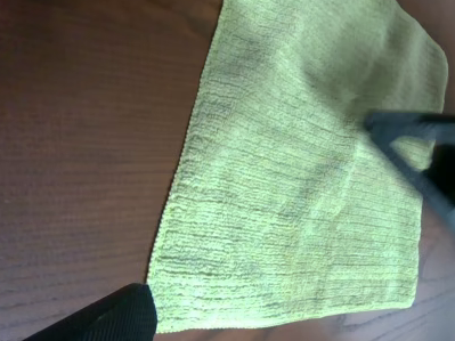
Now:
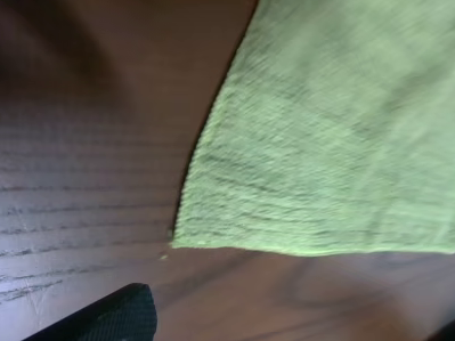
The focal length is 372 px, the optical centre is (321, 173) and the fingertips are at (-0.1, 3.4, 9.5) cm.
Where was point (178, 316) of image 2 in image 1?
out of view
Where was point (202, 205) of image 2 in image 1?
[163, 296]
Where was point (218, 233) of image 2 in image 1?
[179, 317]
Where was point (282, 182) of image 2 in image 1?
[226, 266]
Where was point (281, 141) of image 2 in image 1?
[218, 236]
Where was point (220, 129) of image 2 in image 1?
[169, 234]
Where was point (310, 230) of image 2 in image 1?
[259, 304]
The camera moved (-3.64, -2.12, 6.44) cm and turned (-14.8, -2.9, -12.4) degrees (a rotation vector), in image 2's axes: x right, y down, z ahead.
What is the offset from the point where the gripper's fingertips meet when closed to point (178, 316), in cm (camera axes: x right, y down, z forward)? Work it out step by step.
In image 1: out of view, so can't triangulate
Estimated depth ≈ 18.8 cm
Right of the camera = (x - centre x) · depth / focal length = (178 - 321) · 18.8 / 372 = -7.2 cm
Down from the camera = (y - centre y) · depth / focal length = (316 - 173) · 18.8 / 372 = 7.2 cm
Offset = (right, down, depth) - fingertips = (-7.2, 7.2, 18.8) - (-0.1, 3.4, 9.5) = (-7.1, 3.8, 9.3) cm
Would the fingertips close on that exact spot? no
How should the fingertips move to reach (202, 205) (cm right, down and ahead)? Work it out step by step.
In image 1: (163, 296)
Lens distortion: small
Corrected for the turn = (163, 296) rotated by (14.8, 2.9, 12.4) degrees = (179, 163)
Shift in y = 163 - 205 = -42 px
Pixels from centre = 163 - 173 = -10 px
Depth = (focal length · move down - pixels from centre · move ahead) / shift = (372 · (-2.12) - (-10) · 6.44) / (-42) = (-788.64 - (-64.4)) / (-42) = -724.24 / (-42) = 17.2 cm
Right of the camera = (x - centre x) · depth / focal length = (202 - 321) · 17.2 / 372 = -5.5 cm
Down from the camera = (y - centre y) · depth / focal length = (205 - 173) · 17.2 / 372 = 1.5 cm
Offset = (right, down, depth) - fingertips = (-5.5, 1.5, 17.2) - (-0.1, 3.4, 9.5) = (-5.4, -1.9, 7.7) cm
Would the fingertips close on that exact spot? no
